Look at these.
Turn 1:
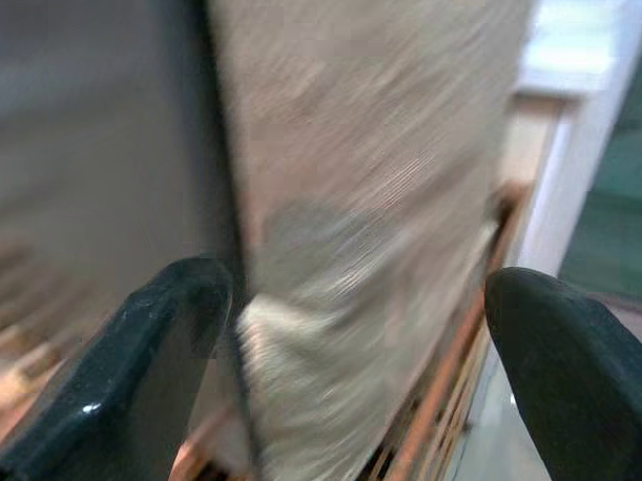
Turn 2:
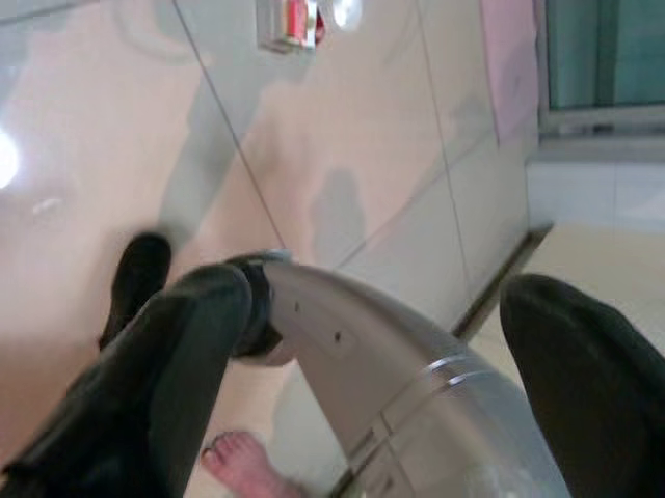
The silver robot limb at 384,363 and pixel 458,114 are 102.7 cm apart.
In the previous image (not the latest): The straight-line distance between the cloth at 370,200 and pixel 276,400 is 8.2 cm.
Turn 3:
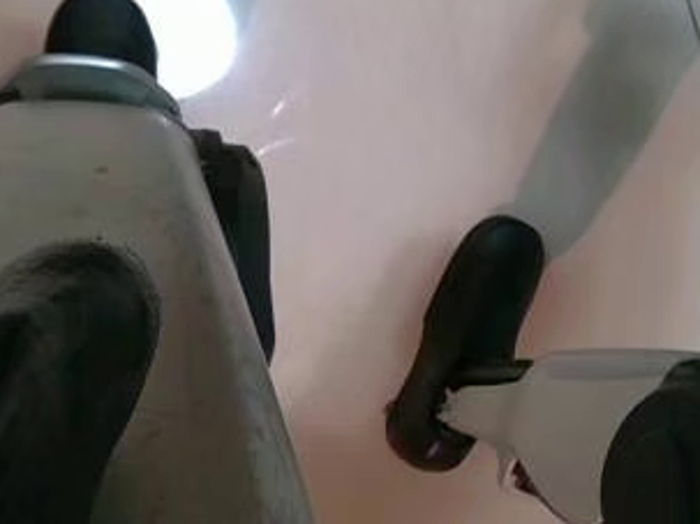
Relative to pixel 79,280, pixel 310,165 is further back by 55.2 cm.
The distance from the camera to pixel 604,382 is 43.9 cm.
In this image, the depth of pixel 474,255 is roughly 68.4 cm.
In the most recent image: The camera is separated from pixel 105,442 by 9.0 cm.
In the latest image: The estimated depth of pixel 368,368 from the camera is 69.9 cm.
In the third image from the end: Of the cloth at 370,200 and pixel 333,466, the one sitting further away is pixel 333,466.
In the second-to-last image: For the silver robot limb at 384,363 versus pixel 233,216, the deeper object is pixel 233,216.
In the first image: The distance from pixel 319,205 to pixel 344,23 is 5.0 cm.
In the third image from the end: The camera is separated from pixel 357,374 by 18.3 cm.
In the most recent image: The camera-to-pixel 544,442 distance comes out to 47.8 cm.
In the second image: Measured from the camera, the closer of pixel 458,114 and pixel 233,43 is pixel 233,43.
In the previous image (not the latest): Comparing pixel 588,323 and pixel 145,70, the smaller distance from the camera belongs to pixel 588,323.
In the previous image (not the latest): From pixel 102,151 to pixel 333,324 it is 45.8 cm.
